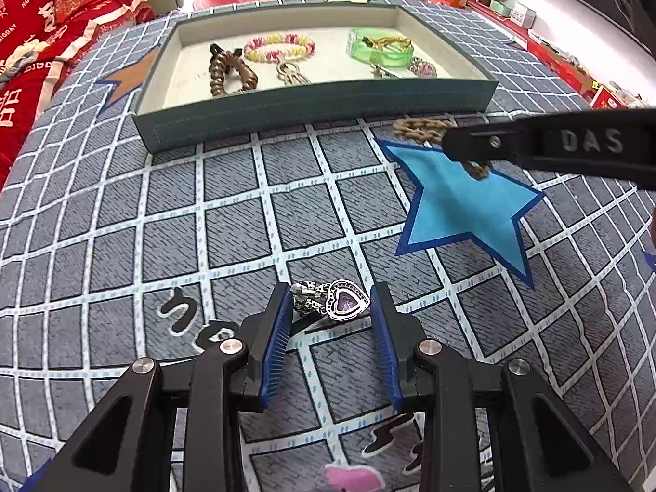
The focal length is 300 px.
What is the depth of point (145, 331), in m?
0.12
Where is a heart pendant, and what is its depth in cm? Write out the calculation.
Location: (335, 299)
Edges: (330, 281), (331, 320)
Apparent span = sqrt((331 - 330)^2 + (320 - 281)^2) = 39 px
Physical span: about 1.7 cm
Depth = focal length * physical span / apparent span = 300 * 1.7 / 39 = 13.1 cm
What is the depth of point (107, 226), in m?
0.15
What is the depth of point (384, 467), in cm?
9.0
